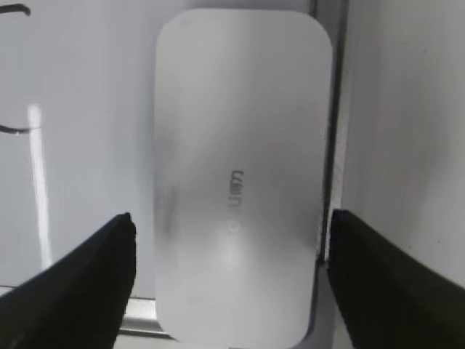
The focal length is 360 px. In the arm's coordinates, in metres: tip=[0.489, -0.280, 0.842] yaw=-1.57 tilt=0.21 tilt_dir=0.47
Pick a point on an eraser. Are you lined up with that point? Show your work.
Eraser: pixel (244, 174)
Going straight down, the gripper lands at: (232, 225)
Offset right in the picture ≈ 0.004 m
Offset up in the picture ≈ 0.019 m
Picture right, in the arm's axes = (cos(yaw), sin(yaw)) = (cos(-1.57), sin(-1.57)) = (0.001, -1.000)
Picture up, in the arm's axes = (-sin(yaw), cos(yaw)) = (1.000, 0.001)
Move = offset right × picture right + offset up × picture up = 0.004 × (0.001, -1.000) + 0.019 × (1.000, 0.001) = (0.019, -0.004) m
Target = tip + move = (0.489, -0.280) + (0.019, -0.004) = (0.508, -0.284) m
Length of the move = √(0.019² + (-0.004)²) = 0.019 m
Lined up (within 0.02 m)? 0.019 < 0.02, so yes
